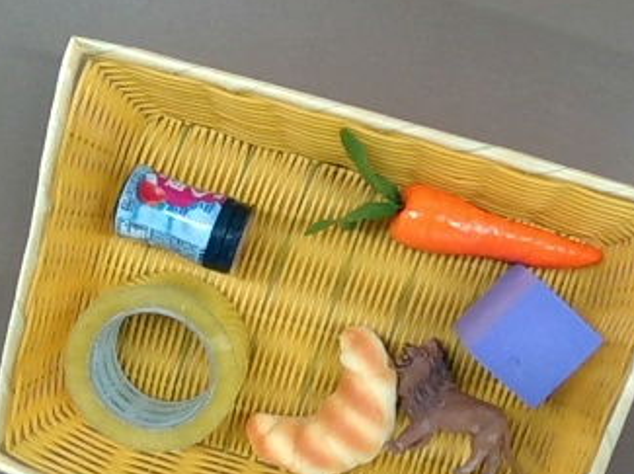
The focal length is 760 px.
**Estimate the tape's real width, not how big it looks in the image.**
11.6 centimeters

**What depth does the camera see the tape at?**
49.3 centimeters

